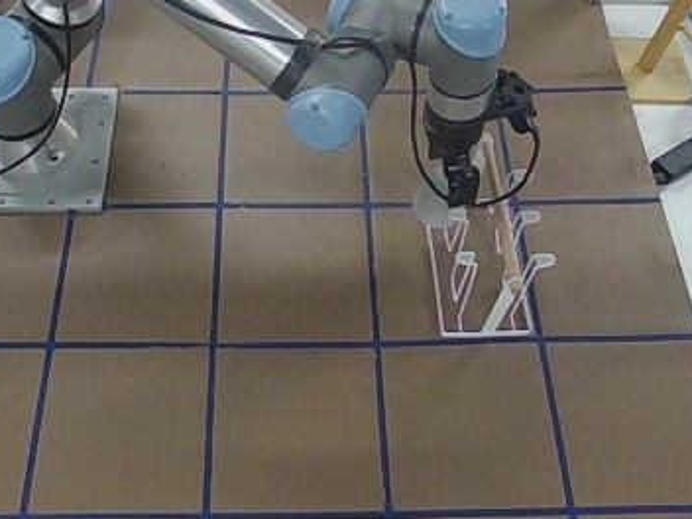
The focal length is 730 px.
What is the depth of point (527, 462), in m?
0.976
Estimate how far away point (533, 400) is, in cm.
101.6
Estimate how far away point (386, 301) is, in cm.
109.1
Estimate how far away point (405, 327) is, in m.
1.070
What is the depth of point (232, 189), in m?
1.197
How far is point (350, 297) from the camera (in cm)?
109.7
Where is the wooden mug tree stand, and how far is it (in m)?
(659, 67), 1.400 m
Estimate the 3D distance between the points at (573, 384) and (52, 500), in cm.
73.1
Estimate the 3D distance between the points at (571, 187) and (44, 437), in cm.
89.6
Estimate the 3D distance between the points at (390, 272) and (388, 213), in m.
0.107
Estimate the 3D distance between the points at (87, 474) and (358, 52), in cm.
65.3
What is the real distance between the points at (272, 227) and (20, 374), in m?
0.434
